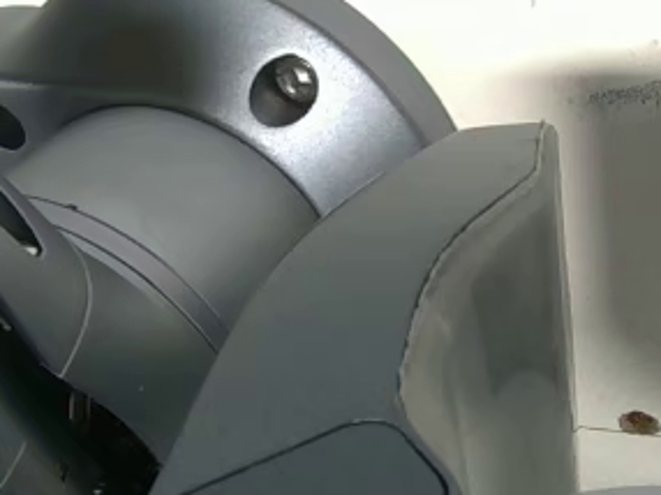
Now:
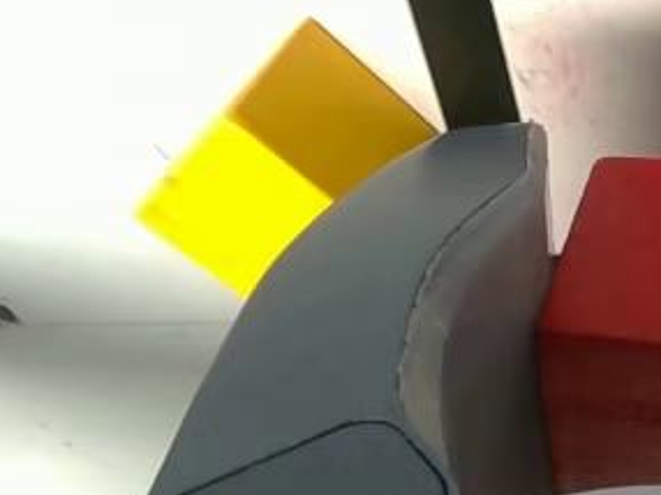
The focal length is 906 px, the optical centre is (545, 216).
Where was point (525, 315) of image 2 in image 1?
moved
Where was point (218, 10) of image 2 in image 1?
out of view
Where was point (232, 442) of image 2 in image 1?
on the gripper
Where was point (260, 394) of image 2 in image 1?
on the gripper
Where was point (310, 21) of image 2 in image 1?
out of view
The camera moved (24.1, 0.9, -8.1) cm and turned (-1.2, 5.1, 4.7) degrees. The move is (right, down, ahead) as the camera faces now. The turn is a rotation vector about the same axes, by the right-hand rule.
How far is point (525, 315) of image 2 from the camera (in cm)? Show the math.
Match in image 1: it moved, so can't triangulate
Depth: about 11.0 cm
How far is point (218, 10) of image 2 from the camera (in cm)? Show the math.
Match in image 1: out of view, so can't triangulate
Depth: about 20.0 cm
